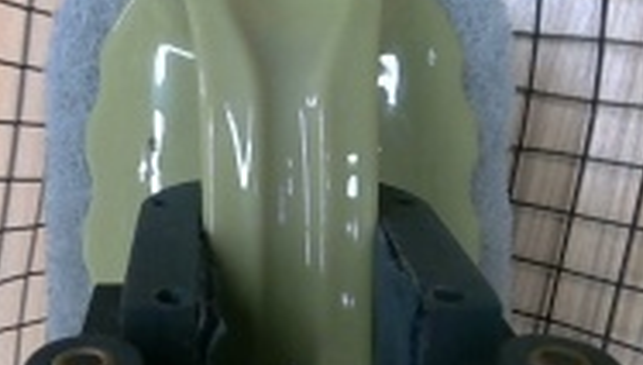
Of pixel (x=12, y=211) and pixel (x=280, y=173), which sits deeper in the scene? pixel (x=12, y=211)
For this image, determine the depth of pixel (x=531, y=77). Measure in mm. 186mm
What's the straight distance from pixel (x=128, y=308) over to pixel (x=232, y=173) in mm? 22mm
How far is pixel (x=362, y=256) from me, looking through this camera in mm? 90mm
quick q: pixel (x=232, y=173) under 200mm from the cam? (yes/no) yes
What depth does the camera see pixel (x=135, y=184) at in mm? 108mm
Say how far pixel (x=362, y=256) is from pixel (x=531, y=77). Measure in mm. 111mm
